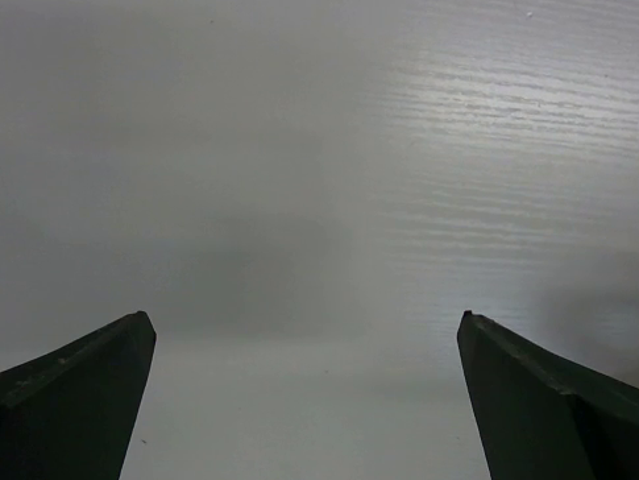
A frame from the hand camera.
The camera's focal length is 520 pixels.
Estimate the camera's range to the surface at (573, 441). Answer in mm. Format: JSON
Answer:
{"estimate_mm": 79}
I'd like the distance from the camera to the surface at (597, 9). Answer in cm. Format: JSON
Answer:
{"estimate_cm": 21.8}
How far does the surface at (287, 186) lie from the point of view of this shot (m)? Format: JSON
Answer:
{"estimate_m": 0.237}
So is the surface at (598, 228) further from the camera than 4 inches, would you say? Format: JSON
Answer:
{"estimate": true}
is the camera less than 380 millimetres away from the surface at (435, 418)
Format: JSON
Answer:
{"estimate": true}
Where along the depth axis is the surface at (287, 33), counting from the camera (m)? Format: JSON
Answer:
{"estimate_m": 0.219}
